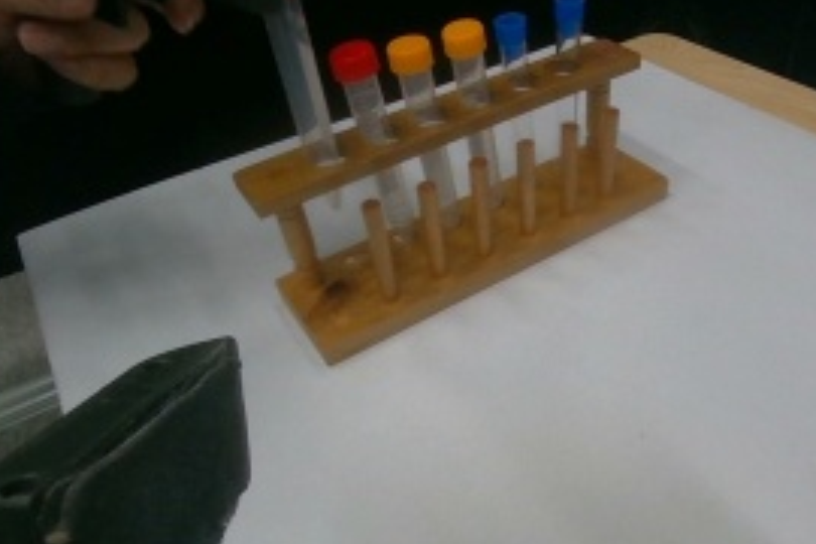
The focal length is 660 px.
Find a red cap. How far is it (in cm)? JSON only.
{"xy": [355, 58], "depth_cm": 29.5}
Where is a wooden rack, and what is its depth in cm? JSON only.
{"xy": [364, 291], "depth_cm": 35.7}
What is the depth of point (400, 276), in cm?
36.4
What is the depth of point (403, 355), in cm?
34.0
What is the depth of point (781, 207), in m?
0.411
